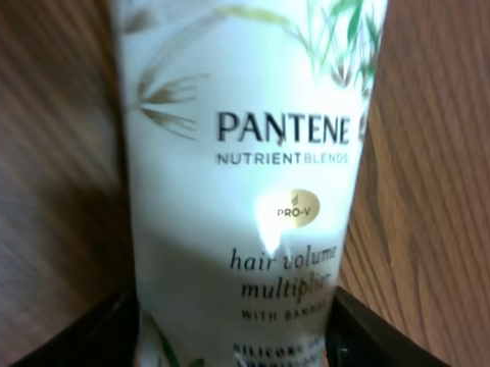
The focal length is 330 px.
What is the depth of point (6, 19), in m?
0.071
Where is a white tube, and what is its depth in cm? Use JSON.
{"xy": [249, 71], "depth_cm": 6.0}
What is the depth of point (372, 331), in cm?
6.6
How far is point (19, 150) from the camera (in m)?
0.079
